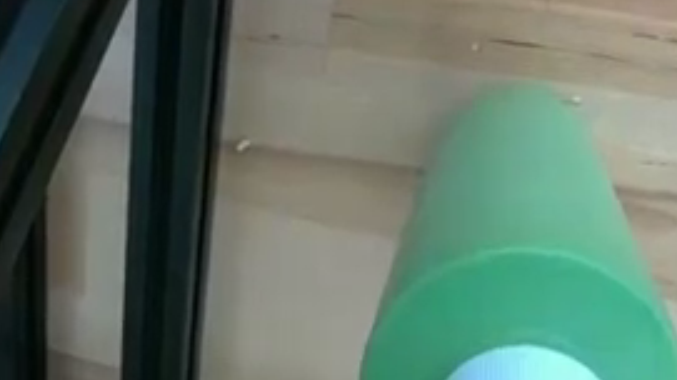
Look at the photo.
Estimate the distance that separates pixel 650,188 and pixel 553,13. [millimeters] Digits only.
61
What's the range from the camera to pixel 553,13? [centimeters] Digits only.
23.4
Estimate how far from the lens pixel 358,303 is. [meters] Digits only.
0.277
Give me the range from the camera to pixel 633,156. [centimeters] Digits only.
24.1
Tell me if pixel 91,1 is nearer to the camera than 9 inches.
yes
